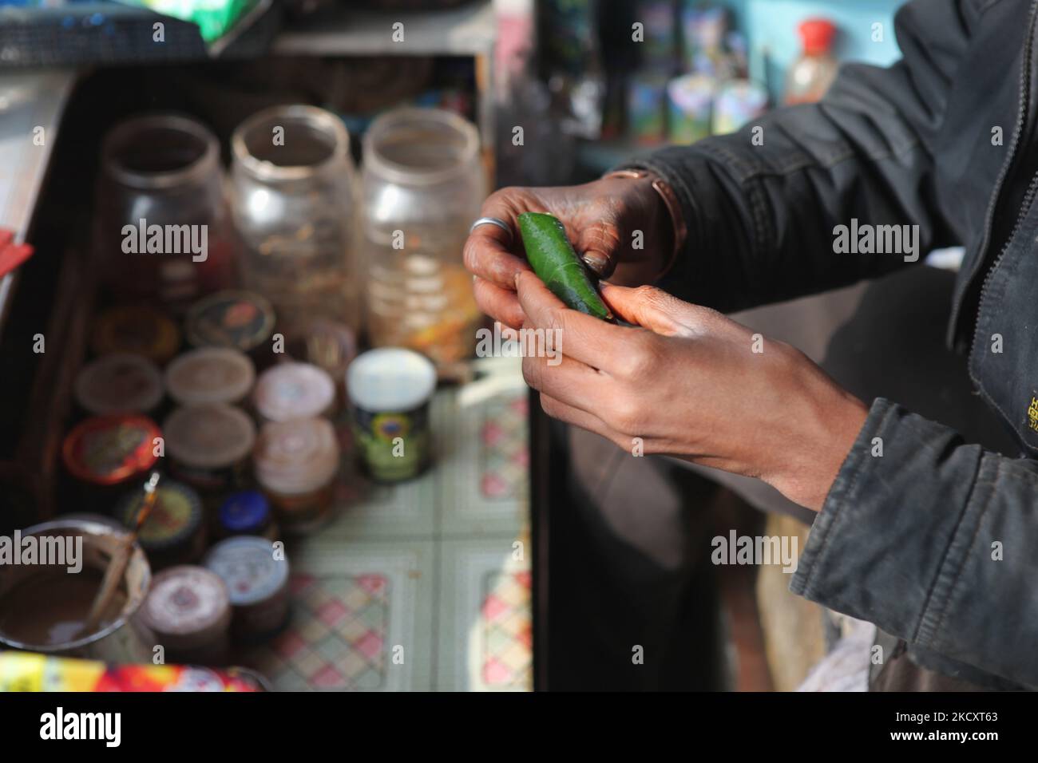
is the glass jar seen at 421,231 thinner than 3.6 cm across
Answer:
no
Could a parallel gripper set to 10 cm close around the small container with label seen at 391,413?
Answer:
yes
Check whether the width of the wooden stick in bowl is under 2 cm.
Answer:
yes
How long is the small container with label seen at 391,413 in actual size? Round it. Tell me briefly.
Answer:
Looks like 9 cm.
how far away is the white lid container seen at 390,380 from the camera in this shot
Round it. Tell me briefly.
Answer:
Looks like 120 cm.
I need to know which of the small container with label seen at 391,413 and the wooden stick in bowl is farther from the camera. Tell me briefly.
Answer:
The small container with label, by depth.
